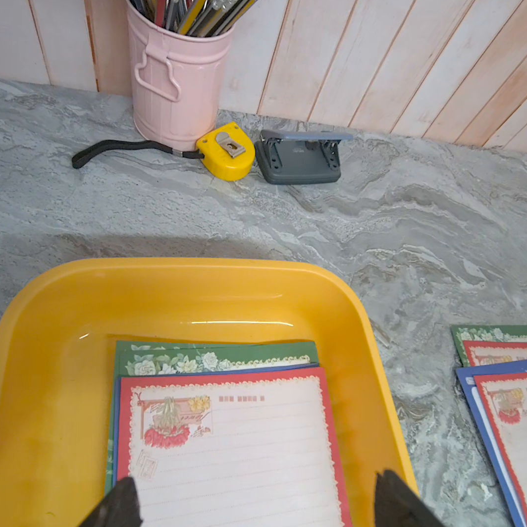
Question: Measure how far the yellow storage box @ 49,404 is from the gripper's fingertips.
Answer: 196mm

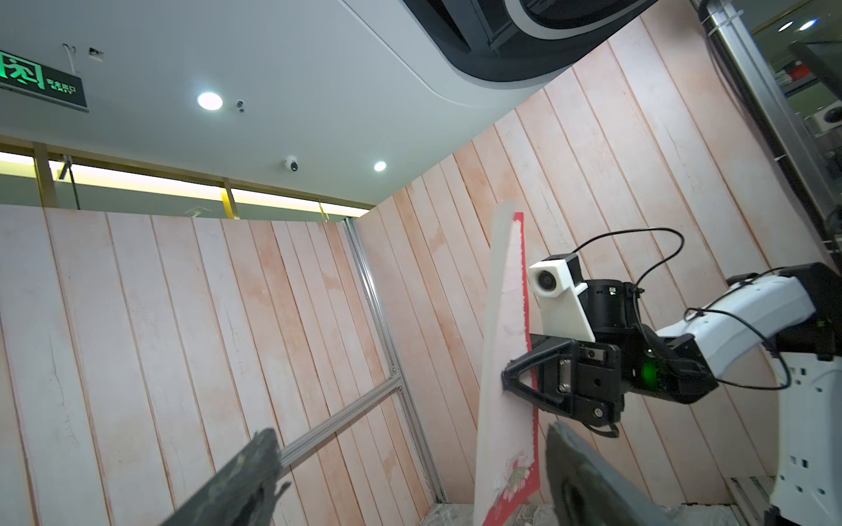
Question: Measure how far the pink sheet @ 501,360 is from the gripper's fingertips.
Answer: 162mm

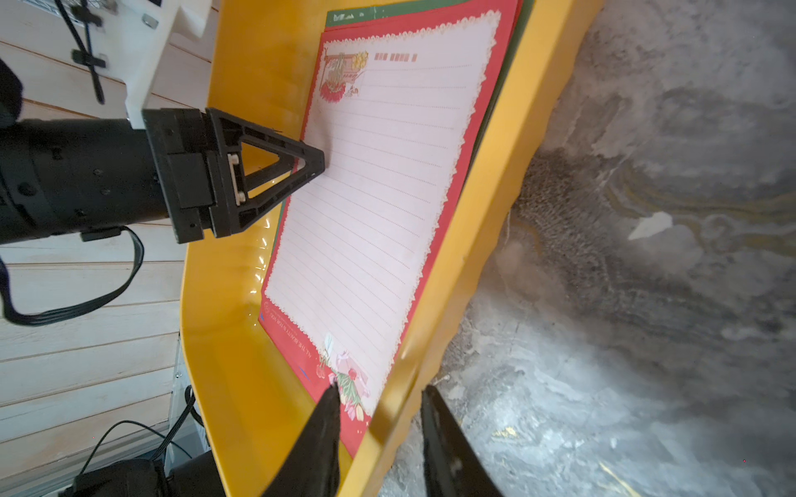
Question: Measure how far the white scrap is from the gripper's fingertips.
Answer: 112mm

